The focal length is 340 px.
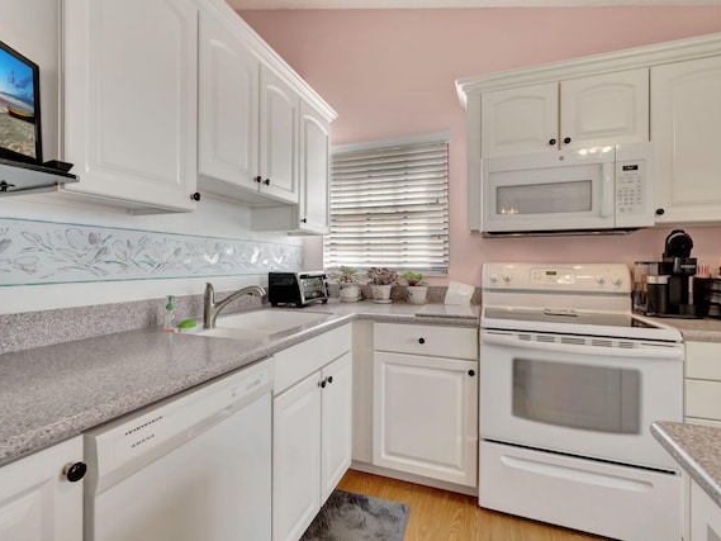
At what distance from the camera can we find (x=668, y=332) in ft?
4.76

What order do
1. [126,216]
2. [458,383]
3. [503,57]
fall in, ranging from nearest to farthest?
[126,216] < [458,383] < [503,57]

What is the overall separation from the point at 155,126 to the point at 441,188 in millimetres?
1815

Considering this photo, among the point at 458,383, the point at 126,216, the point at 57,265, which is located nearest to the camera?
the point at 57,265

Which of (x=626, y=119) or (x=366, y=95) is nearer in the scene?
(x=626, y=119)

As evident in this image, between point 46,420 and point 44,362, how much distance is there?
441mm

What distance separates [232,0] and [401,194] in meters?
1.93

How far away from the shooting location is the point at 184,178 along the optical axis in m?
1.26

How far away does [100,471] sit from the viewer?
62 centimetres

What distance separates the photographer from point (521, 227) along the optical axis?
1.92 meters

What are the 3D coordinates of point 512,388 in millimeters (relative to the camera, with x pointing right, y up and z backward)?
(717, -557, -1650)

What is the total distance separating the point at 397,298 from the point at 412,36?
1.87m

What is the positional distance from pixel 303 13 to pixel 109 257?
8.14 feet

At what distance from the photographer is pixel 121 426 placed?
66 cm

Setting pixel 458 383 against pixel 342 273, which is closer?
pixel 458 383

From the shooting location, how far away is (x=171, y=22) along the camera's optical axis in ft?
3.89

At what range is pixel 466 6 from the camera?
7.63 ft

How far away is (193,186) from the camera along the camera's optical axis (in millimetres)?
1295

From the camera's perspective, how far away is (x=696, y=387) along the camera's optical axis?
1436mm

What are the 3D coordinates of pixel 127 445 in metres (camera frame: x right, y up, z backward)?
(-0.47, -0.35, -0.67)

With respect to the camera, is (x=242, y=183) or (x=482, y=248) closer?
(x=242, y=183)

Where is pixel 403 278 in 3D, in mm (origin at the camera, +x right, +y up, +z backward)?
(294, -52, -2379)

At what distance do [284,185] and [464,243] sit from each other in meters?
1.27
